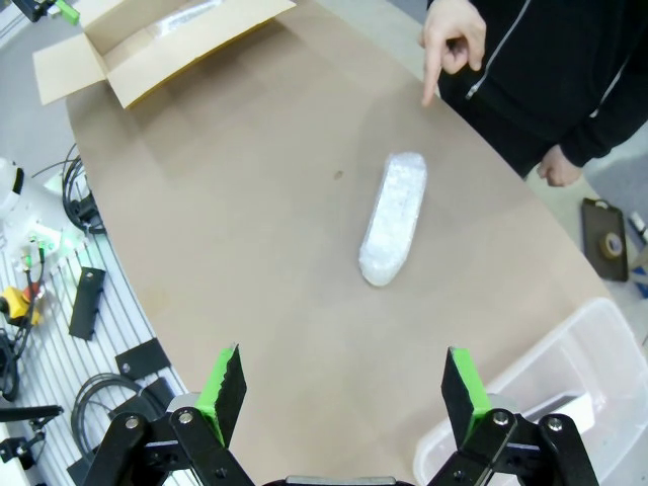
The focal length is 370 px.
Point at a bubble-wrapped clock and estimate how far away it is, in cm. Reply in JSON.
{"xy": [393, 218], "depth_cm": 43.6}
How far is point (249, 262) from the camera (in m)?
0.509
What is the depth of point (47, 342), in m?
0.625
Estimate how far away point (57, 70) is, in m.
0.512
